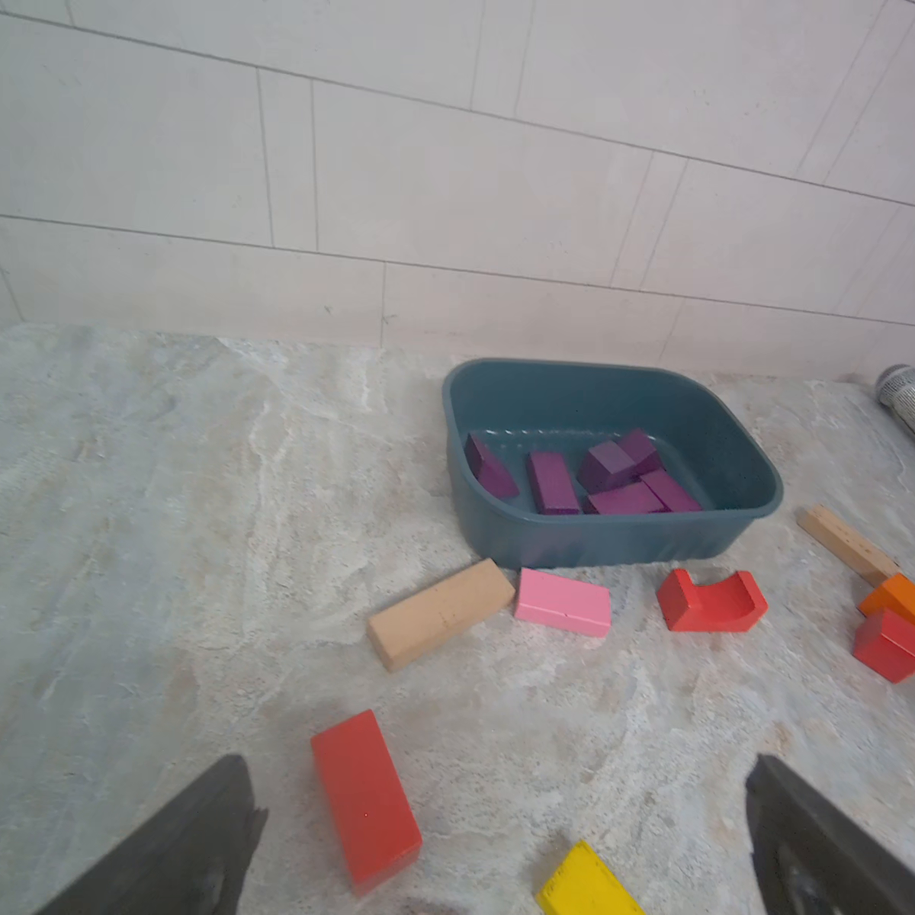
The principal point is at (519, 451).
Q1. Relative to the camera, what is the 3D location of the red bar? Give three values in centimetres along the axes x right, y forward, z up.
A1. (-6.3, 22.4, -13.5)

